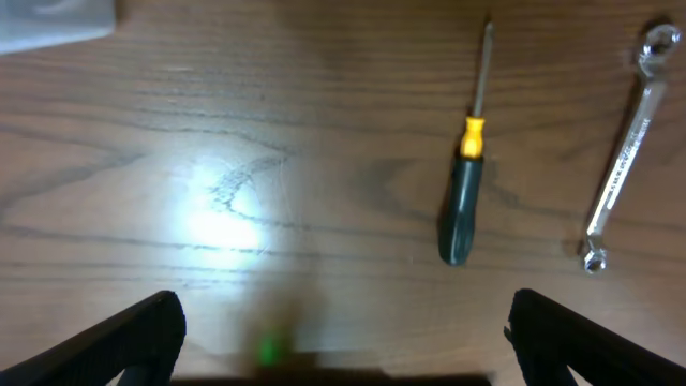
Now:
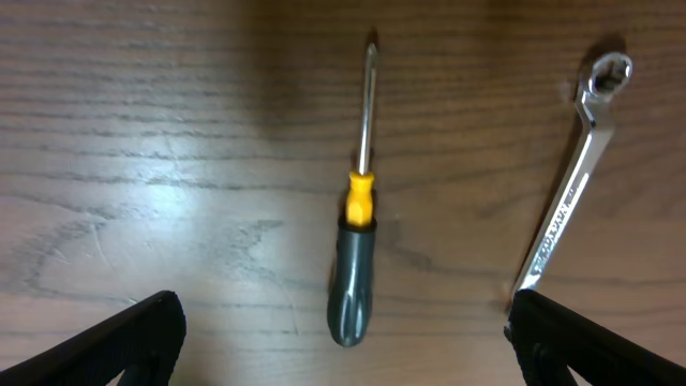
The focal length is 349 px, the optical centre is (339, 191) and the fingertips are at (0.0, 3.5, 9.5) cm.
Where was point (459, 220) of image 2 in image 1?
[543, 162]
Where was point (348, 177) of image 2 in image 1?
[465, 121]
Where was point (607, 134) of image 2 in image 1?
[660, 90]
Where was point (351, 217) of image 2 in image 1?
[466, 151]
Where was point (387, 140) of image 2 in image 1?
[491, 95]
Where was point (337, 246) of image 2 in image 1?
[451, 178]
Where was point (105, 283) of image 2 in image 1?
[274, 208]
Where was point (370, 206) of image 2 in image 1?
[481, 142]
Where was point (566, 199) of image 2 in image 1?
[629, 143]
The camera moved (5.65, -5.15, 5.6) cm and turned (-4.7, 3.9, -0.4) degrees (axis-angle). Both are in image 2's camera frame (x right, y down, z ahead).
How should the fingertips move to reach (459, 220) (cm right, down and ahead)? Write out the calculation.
Match in image 1: (543, 162)
Lens distortion: small
Corrected for the turn = (543, 162) rotated by (4.7, -3.9, 0.4) degrees = (514, 136)
Parallax in y = 136 - 220 = -84 px
Pixels from centre = 136 - 191 = -55 px
Depth = (focal length * move down - pixels from centre * move ahead) / parallax = (349 * (-5.15) - (-55) * 5.6) / (-84) = (-1797.35 - (-308)) / (-84) = -1489.35 / (-84) = 17.7 cm
Right of the camera = (x - centre x) * depth / focal length = (459 - 339) * 17.7 / 349 = 6.1 cm
Down from the camera = (y - centre y) * depth / focal length = (220 - 191) * 17.7 / 349 = 1.5 cm
From the fingertips = (right, down, depth) - fingertips = (6.1, 1.5, 17.7) - (0.0, 3.5, 9.5) = (6.1, -2.0, 8.2) cm
Between the fingers? no
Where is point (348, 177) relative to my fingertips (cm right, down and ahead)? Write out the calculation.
Match in image 1: (465, 121)
Lens distortion: small
Corrected for the turn = (465, 121) rotated by (4.7, -3.9, 0.4) degrees = (442, 93)
Parallax in x = 442 - 348 = 94 px
Pixels from centre = 442 - 339 = 103 px
Depth = (focal length * move right - pixels from centre * move ahead) / parallax = (349 * 5.65 - 103 * 5.6) / 94 = (1971.85 - 576.8) / 94 = 1395.05 / 94 = 14.8 cm
Right of the camera = (x - centre x) * depth / focal length = (348 - 339) * 14.8 / 349 = 0.4 cm
Down from the camera = (y - centre y) * depth / focal length = (177 - 191) * 14.8 / 349 = -0.6 cm
From the fingertips = (right, down, depth) - fingertips = (0.4, -0.6, 14.8) - (0.0, 3.5, 9.5) = (0.4, -4.1, 5.3) cm
Between the fingers? no
